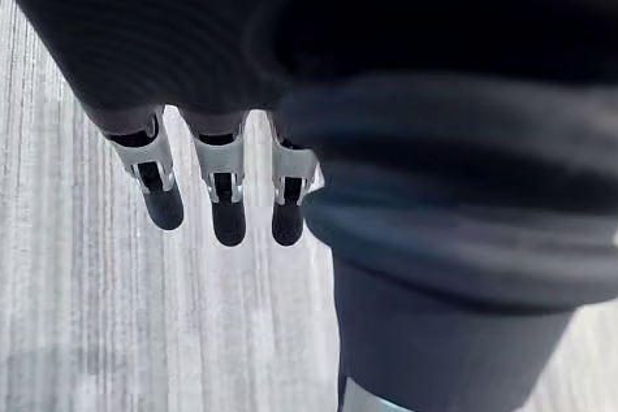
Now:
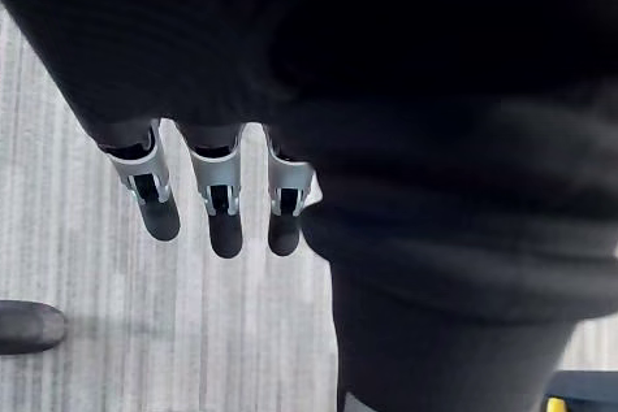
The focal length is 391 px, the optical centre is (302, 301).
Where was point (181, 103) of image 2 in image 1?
on the gripper
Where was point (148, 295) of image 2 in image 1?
[132, 396]
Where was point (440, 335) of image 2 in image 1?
on the gripper
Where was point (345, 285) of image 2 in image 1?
on the gripper
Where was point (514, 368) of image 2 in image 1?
on the gripper
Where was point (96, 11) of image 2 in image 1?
on the gripper
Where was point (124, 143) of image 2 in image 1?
on the gripper
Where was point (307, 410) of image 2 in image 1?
out of view
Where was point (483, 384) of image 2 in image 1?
on the gripper
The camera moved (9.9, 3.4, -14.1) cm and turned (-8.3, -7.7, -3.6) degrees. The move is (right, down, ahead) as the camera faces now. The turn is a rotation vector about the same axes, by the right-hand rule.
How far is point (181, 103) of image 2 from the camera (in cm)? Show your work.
Same point in image 1: it moves with the camera, so can't triangulate
Depth ≈ 8.2 cm
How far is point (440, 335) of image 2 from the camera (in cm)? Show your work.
Same point in image 1: it moves with the camera, so can't triangulate
Depth ≈ 6.2 cm
